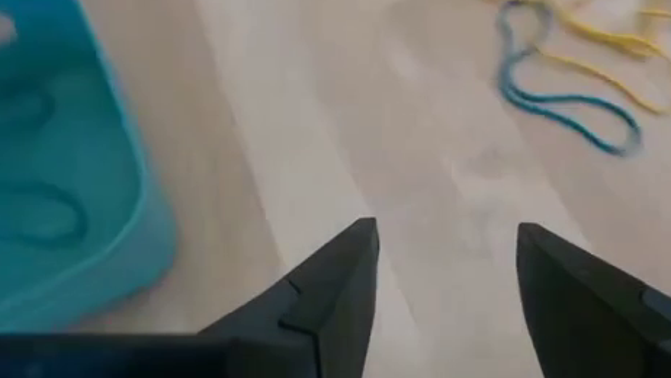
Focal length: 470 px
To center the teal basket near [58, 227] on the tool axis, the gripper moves 175 millimeters to the left and 52 millimeters down.
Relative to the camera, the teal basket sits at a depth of 222 millimeters.
